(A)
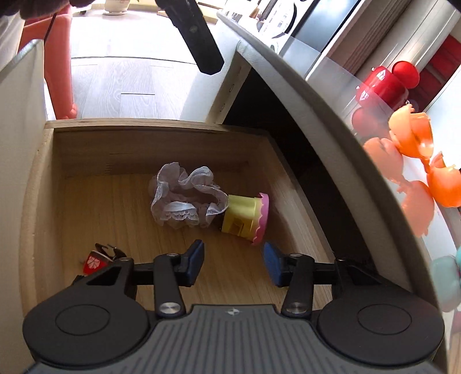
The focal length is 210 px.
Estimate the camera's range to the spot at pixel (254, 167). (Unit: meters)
About 0.246 meters from the camera.
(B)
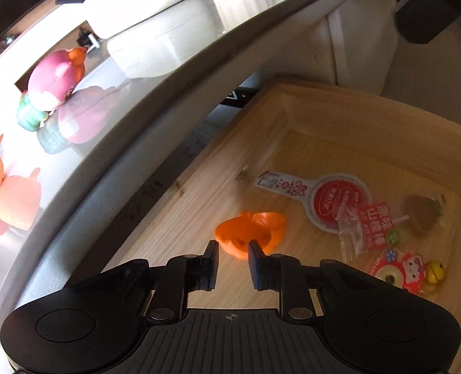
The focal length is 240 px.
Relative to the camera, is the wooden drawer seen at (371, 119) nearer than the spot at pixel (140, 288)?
no
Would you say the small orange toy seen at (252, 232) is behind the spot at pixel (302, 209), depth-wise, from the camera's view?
no
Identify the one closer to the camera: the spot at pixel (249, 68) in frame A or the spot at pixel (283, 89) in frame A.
That's the spot at pixel (283, 89) in frame A.
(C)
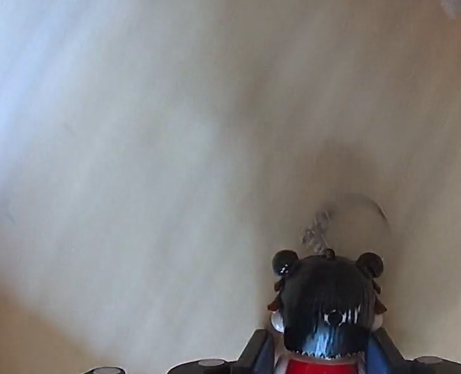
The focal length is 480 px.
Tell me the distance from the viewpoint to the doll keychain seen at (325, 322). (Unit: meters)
Looks like 0.123 meters.
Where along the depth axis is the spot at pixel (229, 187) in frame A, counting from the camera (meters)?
Depth: 0.243 meters.
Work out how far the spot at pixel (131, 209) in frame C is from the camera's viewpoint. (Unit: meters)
0.167 meters from the camera.
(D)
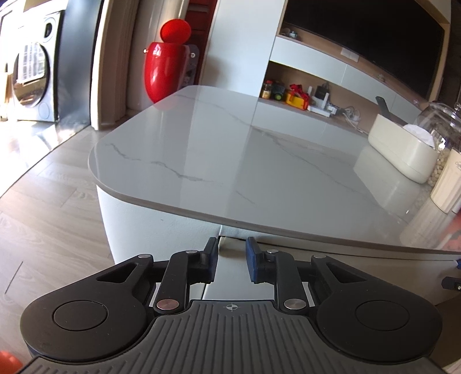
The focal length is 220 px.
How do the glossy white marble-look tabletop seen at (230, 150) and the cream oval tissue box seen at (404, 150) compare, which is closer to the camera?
The glossy white marble-look tabletop, by the look of it.
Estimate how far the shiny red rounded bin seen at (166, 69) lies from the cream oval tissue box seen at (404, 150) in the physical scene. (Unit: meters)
1.183 meters
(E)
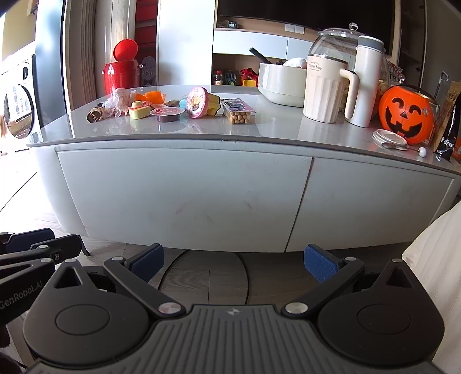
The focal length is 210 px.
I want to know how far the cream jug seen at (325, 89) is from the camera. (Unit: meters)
Its depth is about 0.364 meters.
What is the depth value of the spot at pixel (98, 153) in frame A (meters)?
About 0.164 meters.
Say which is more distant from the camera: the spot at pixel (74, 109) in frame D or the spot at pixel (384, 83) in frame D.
The spot at pixel (384, 83) in frame D lies farther out.
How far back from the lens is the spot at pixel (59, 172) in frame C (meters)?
0.173 meters from the camera.
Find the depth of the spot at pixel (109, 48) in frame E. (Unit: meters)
Maybe 1.145 meters.
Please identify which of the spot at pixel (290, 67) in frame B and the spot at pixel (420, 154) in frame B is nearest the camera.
The nearer one is the spot at pixel (420, 154) in frame B.
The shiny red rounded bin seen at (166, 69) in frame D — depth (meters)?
I'd say 1.046 meters.
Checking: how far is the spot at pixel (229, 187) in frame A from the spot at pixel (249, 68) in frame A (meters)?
approx 0.131 meters
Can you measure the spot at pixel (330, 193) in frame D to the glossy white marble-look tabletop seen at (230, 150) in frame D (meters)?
Estimated: 0.121 meters.
